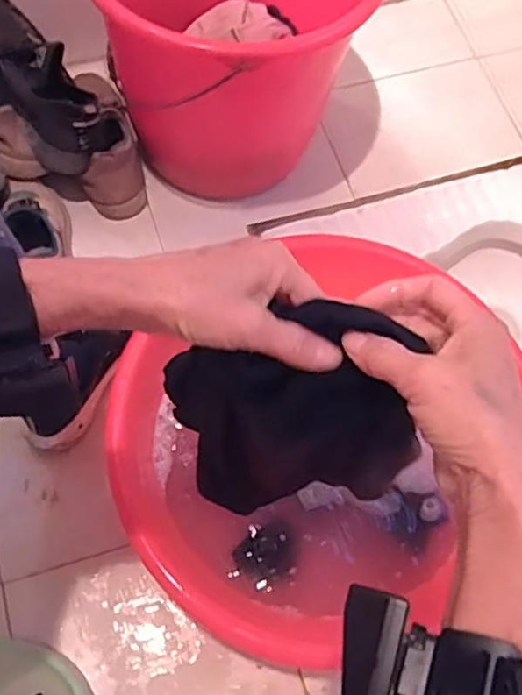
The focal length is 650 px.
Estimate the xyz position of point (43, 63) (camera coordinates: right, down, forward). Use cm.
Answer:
(-28.7, -37.1, 86.5)

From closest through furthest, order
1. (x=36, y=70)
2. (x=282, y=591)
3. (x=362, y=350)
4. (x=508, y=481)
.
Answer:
(x=508, y=481)
(x=362, y=350)
(x=282, y=591)
(x=36, y=70)

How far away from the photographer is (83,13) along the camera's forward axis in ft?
3.354

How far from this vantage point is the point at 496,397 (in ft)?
0.974

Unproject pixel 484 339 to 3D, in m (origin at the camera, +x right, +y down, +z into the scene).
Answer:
(0.107, -0.003, 0.320)

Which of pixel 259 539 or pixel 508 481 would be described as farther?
pixel 259 539

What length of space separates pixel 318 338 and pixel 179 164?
2.047 ft

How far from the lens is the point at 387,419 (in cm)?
41.5

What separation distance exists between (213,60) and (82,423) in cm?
44.6

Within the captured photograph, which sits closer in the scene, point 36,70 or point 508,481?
point 508,481

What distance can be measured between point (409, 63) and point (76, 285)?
0.998 metres

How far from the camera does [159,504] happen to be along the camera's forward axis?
70.8 centimetres

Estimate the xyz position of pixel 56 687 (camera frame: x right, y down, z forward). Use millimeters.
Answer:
(-216, 360, 661)

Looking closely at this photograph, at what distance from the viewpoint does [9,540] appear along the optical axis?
77.8 centimetres

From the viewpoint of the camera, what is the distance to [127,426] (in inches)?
26.89

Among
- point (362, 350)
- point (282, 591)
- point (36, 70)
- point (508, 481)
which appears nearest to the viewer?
point (508, 481)

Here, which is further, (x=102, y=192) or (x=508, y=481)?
(x=102, y=192)

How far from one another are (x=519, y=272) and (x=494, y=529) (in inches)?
39.08

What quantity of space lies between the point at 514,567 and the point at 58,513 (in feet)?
2.129

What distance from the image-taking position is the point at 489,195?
1.090 metres

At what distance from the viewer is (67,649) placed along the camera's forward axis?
72.4 centimetres

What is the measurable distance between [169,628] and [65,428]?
10.61 inches

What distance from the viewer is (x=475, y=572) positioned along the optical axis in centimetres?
27.7
